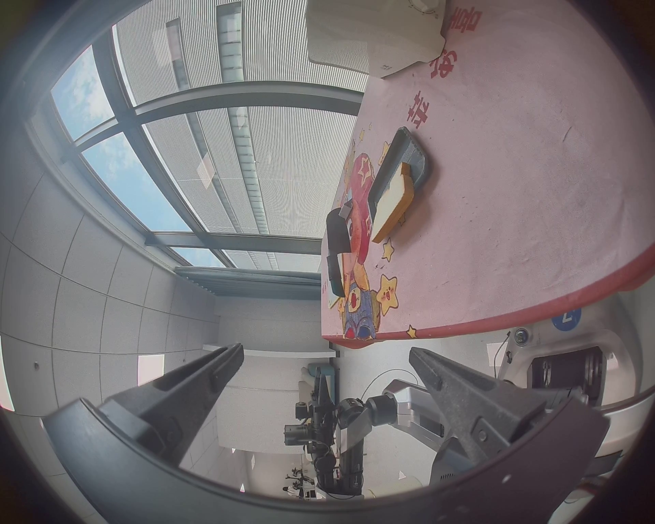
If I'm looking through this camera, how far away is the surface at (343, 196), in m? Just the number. 0.60
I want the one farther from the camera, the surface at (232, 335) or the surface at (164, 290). surface at (232, 335)
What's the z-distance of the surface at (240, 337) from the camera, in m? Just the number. 3.49
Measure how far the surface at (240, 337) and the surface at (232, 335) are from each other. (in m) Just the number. 0.20
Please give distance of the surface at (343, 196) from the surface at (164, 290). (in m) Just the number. 2.83
